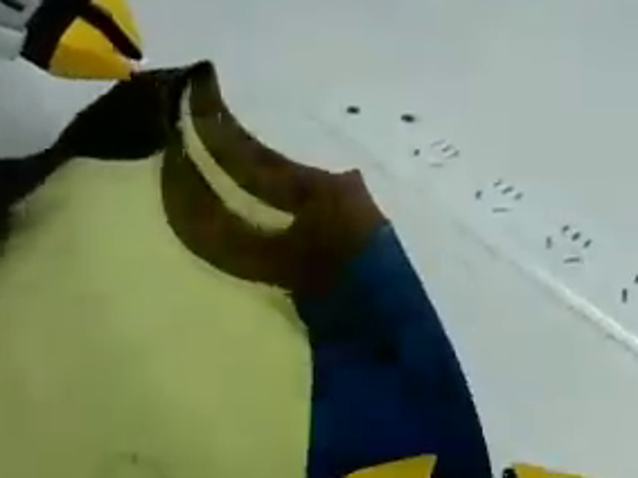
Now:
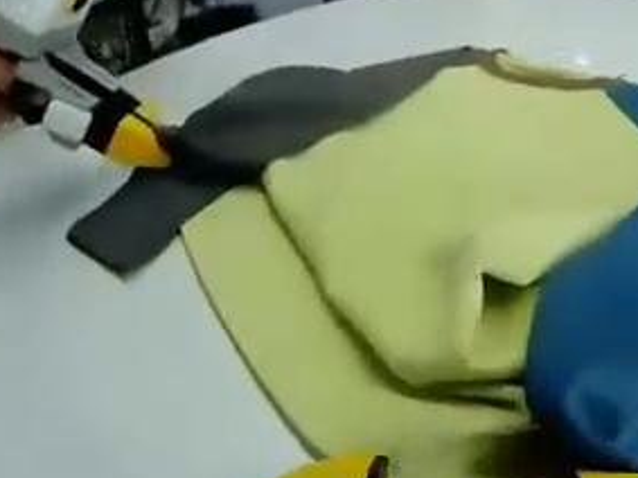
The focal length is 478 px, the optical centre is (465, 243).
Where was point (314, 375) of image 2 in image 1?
out of view
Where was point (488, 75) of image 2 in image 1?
[156, 203]
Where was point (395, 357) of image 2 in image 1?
out of view
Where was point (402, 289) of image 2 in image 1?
out of view
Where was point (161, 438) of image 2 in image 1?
out of view
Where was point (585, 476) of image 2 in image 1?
on the gripper
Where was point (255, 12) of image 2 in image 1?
out of view
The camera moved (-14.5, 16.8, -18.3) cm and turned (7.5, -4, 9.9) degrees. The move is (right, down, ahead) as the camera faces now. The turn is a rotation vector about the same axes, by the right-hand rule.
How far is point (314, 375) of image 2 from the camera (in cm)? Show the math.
Same point in image 1: out of view, so can't triangulate
Estimated depth ~ 14.8 cm
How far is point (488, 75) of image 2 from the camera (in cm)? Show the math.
Same point in image 1: (156, 203)
Lens distortion: too large to triangulate
Estimated depth ~ 37.7 cm
